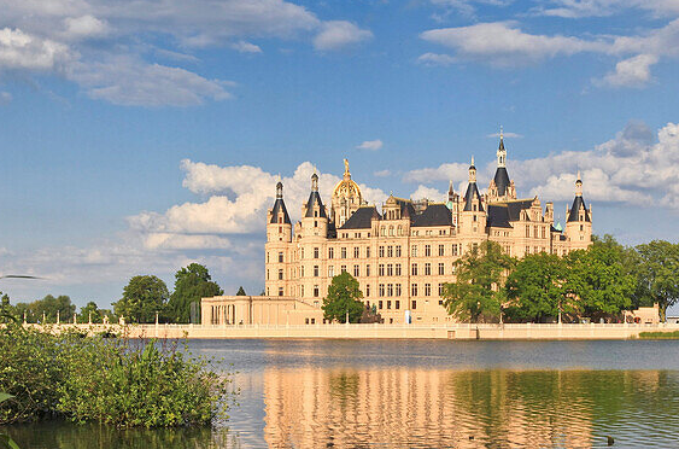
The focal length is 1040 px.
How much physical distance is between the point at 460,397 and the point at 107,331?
14.4 m

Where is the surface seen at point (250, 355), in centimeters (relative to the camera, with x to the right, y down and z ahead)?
(-662, 981, 7834)

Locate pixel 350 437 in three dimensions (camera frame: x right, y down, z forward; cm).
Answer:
(25, 503, 2441)

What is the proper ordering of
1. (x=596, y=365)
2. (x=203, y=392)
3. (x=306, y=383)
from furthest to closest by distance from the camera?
(x=596, y=365)
(x=306, y=383)
(x=203, y=392)

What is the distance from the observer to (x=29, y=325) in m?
27.4

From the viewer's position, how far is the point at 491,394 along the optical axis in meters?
37.5

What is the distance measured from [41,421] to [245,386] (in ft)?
54.3

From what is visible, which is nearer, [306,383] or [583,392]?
[583,392]

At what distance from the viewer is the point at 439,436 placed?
80.1 ft

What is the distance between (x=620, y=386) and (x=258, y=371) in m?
21.0

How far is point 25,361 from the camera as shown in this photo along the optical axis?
25.5 meters

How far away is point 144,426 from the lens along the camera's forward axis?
2458 centimetres

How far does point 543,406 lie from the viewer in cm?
3213

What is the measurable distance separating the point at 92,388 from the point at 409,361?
140 feet

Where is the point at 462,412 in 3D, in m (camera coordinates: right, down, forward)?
(3.65, 5.58, 30.55)

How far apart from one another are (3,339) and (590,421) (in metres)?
14.8

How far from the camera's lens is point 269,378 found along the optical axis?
157 feet

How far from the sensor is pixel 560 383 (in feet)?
141

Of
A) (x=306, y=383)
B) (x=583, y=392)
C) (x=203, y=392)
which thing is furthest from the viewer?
(x=306, y=383)

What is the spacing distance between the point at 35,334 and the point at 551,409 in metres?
14.8

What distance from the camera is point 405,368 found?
5658 centimetres
